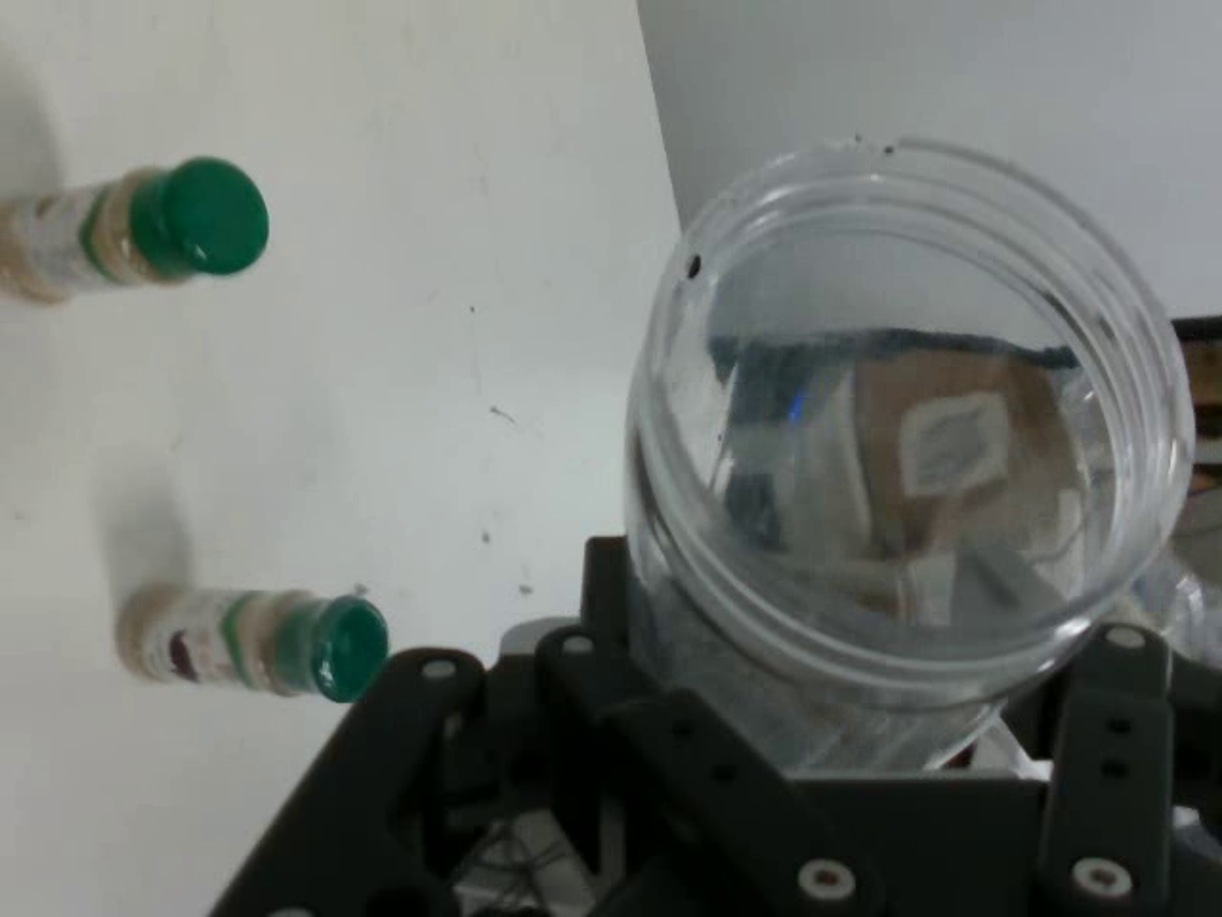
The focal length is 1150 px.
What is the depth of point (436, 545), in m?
0.60
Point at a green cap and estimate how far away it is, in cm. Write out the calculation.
Position in the image: (197, 214)
Endpoints: (194, 159), (203, 271)
Size in pixels = sqrt((203 - 194)^2 + (271 - 159)^2) = 112 px
True size: about 3.4 cm
Depth = focal length * true size / size in pixels = 1150 * 3.4 / 112 = 34.9 cm
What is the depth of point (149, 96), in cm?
46.0
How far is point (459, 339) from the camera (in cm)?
62.0
